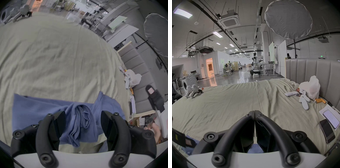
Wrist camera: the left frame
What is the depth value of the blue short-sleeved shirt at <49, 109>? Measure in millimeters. Its depth is about 143 mm.
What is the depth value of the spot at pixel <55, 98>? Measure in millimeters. Its depth is about 162 mm.
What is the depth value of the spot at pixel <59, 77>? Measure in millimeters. Its depth is about 190 mm.
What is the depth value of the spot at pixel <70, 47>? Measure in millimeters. Its depth is about 273 mm.
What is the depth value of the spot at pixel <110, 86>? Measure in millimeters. Its depth is about 354 mm.
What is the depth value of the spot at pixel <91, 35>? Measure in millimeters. Its depth is about 566 mm.
